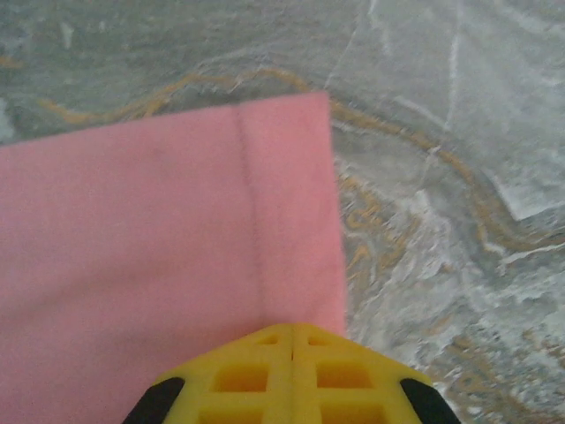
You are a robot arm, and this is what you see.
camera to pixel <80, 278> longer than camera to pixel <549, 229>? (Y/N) N
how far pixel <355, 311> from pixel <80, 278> roughly 74 millimetres
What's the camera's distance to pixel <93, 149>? Roughly 84 millimetres from the viewpoint.
